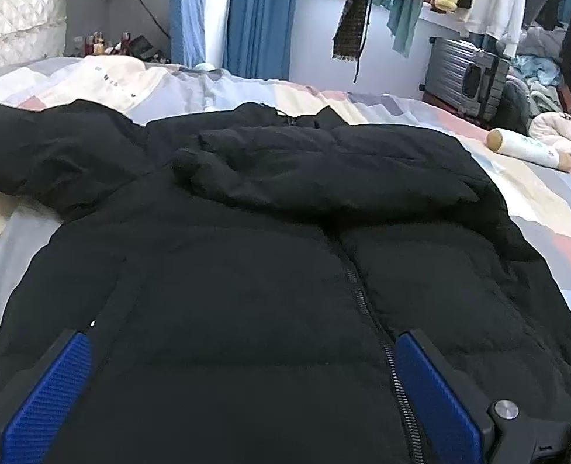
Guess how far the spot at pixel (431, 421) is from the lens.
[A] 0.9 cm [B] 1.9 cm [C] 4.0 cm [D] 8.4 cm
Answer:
D
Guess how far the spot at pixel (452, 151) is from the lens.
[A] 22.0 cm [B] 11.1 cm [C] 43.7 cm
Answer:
C
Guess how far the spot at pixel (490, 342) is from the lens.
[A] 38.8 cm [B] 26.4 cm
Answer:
B
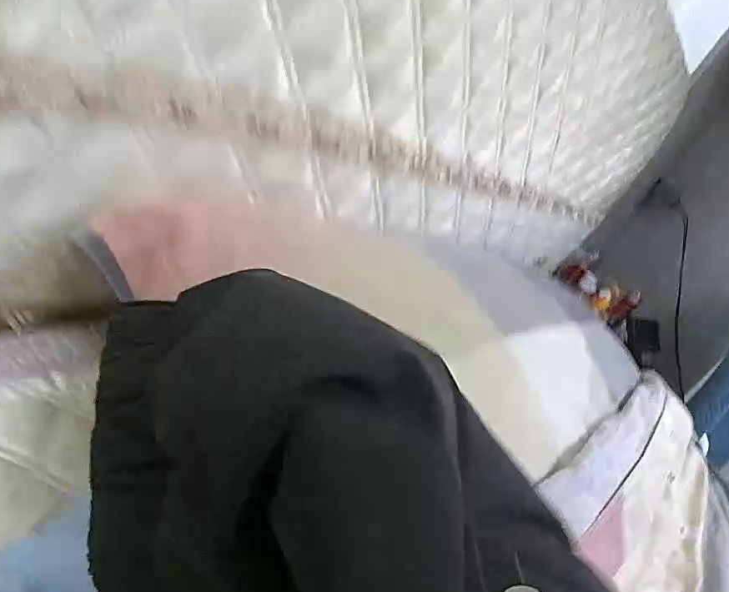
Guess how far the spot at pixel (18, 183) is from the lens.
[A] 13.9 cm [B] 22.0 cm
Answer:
B
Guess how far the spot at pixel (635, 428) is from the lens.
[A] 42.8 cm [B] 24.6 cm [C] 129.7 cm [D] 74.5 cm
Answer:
A
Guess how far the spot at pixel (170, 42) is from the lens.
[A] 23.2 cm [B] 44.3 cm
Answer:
A
